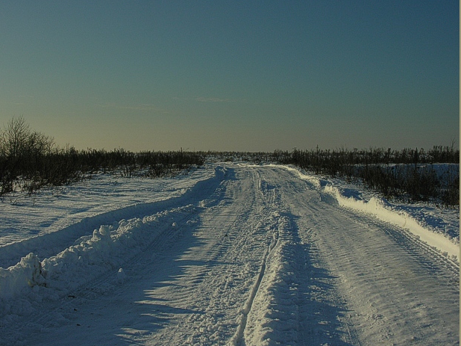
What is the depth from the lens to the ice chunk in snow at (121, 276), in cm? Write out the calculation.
Opposite edges: (121, 267), (121, 283)
Real size across the view ≈ 24.9 cm
Size in pixels = 283 - 267 = 16 px
Focal length ≈ 410 px
Distance from the camera = focal length * real size / size in pixels = 410 * 24.9 / 16 = 638.1 cm
